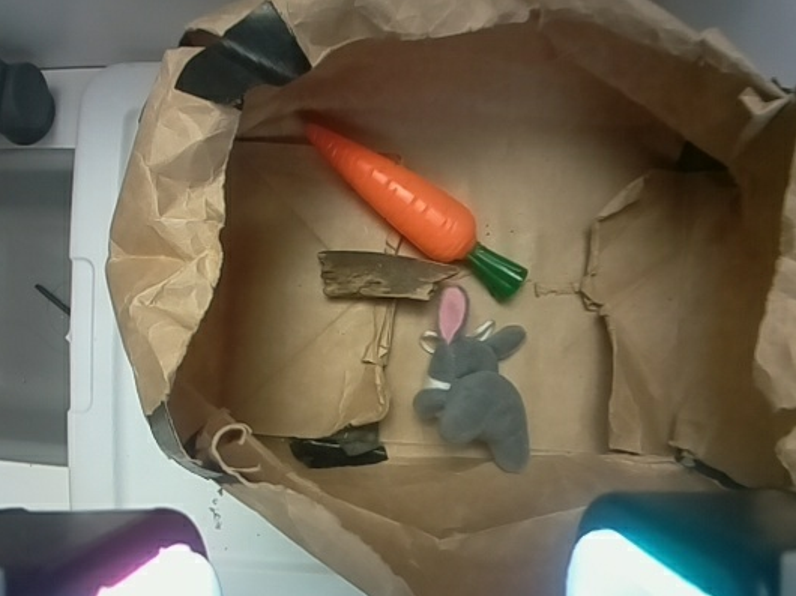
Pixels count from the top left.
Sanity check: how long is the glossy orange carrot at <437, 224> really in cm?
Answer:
9.0
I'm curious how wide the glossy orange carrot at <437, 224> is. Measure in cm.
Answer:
2.3
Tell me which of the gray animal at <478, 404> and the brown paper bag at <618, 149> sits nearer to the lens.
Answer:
gray animal
